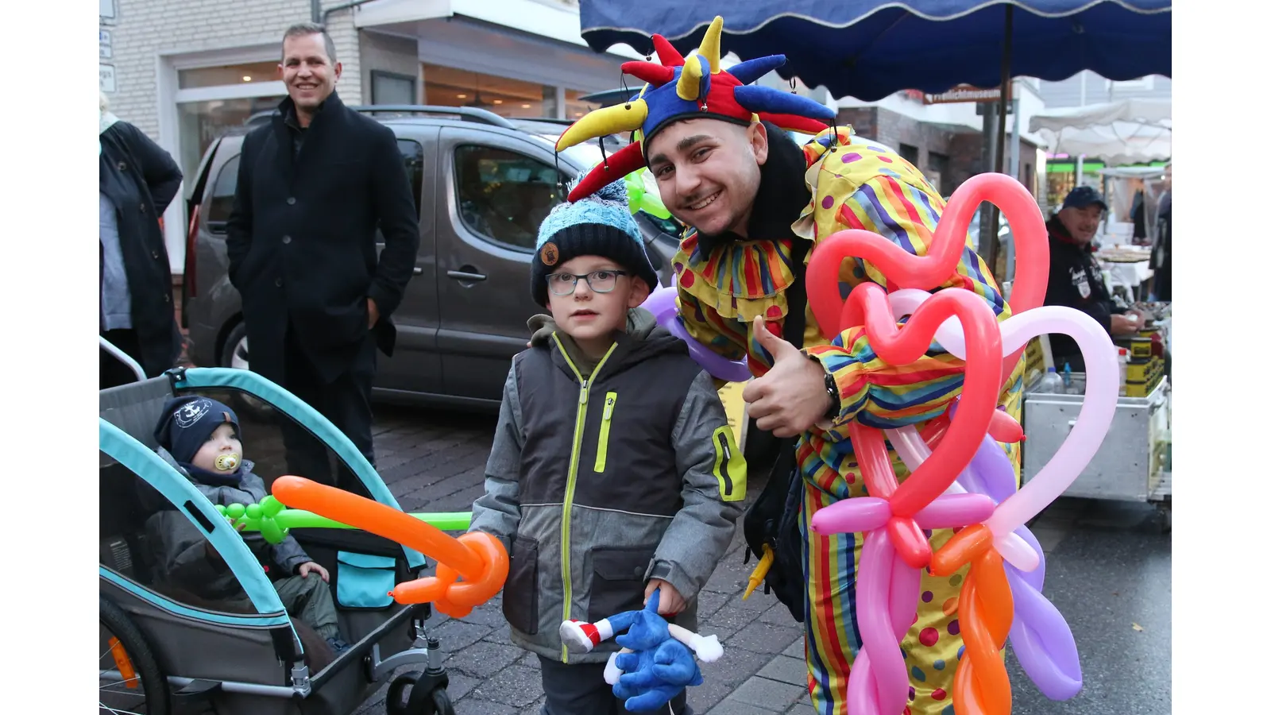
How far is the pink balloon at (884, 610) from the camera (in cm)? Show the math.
Edge pixels: (885, 527), (868, 714)
True size ≈ 33.1 cm
Size in the image = √((885 − 868)² + (714 − 527)²) = 188 px
Focal length ≈ 1030 px
Depth = focal length × true size / size in the image = 1030 × 33.1 / 188 = 181.3 cm
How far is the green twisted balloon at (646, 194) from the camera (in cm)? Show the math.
Edge pixels: (640, 168), (663, 219)
True size ≈ 15.0 cm
Size in the image = √((663 − 640)² + (219 − 168)²) = 56 px
Depth = focal length × true size / size in the image = 1030 × 15.0 / 56 = 275.9 cm
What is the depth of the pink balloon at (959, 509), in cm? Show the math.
Edge pixels: (915, 515), (994, 509)
True size ≈ 13.4 cm
Size in the image = √((994 − 915)² + (515 − 509)²) = 79 px
Depth = focal length × true size / size in the image = 1030 × 13.4 / 79 = 174.7 cm
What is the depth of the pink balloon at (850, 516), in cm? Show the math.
Edge pixels: (811, 519), (891, 512)
True size ≈ 13.6 cm
Size in the image = √((891 − 811)² + (519 − 512)²) = 80 px
Depth = focal length × true size / size in the image = 1030 × 13.6 / 80 = 175.1 cm
